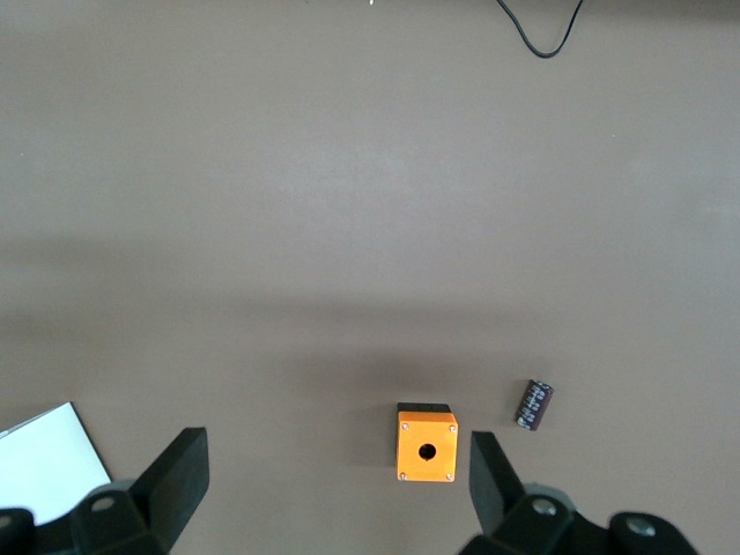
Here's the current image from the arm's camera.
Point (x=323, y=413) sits 24 inches from the camera.
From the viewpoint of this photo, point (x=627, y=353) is 24 inches away.
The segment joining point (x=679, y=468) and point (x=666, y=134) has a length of 18 inches.
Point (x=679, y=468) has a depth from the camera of 24 inches.
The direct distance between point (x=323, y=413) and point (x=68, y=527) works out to 21 inches.
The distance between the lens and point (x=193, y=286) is 23 inches.
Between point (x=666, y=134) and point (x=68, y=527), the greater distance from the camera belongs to point (x=666, y=134).
